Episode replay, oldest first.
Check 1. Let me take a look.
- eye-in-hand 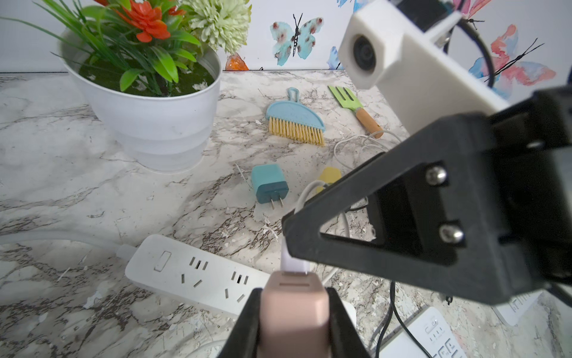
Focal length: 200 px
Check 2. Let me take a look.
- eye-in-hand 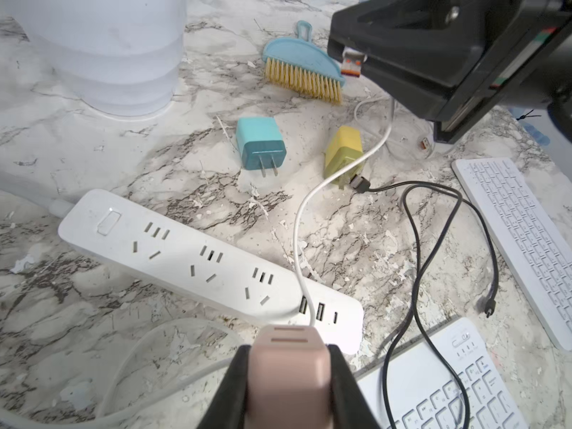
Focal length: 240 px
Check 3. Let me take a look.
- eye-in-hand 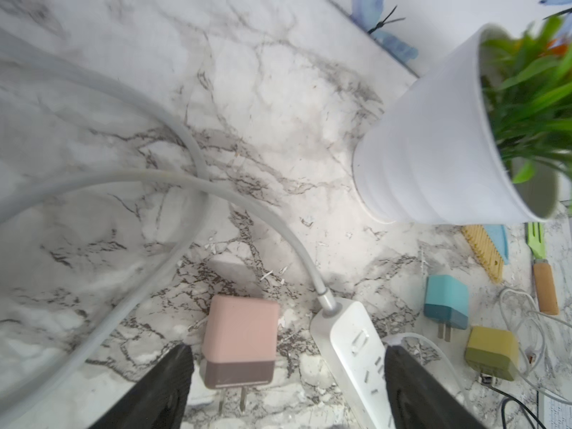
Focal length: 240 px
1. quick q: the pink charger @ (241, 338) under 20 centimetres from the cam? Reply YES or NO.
YES
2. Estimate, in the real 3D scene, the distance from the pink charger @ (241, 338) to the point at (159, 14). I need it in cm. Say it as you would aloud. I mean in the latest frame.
twenty-one centimetres
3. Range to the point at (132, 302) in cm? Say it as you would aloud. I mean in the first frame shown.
eighteen centimetres
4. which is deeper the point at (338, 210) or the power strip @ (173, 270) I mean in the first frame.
the power strip @ (173, 270)
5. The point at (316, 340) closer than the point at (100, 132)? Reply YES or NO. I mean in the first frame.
YES
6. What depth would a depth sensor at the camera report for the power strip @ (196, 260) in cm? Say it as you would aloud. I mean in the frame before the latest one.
seventeen centimetres
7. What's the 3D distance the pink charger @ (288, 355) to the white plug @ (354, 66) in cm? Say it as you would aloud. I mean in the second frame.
fifteen centimetres
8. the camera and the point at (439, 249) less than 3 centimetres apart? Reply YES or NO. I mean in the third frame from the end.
NO
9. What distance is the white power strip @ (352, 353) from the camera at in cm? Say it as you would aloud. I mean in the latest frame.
eighteen centimetres
